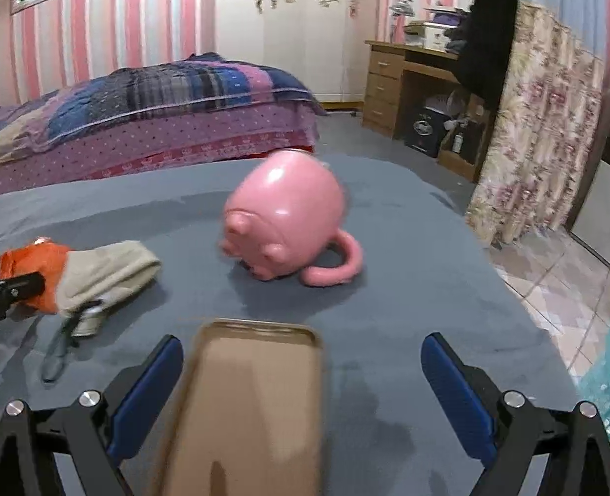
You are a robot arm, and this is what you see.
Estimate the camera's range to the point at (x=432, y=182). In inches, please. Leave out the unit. 61.8
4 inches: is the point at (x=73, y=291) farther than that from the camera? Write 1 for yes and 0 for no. 1
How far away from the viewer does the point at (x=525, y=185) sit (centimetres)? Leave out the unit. 89.0
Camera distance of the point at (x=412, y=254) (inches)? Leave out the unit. 9.6
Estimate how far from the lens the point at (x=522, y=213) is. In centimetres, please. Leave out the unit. 99.0
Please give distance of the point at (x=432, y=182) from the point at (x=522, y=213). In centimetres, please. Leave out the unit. 64.4
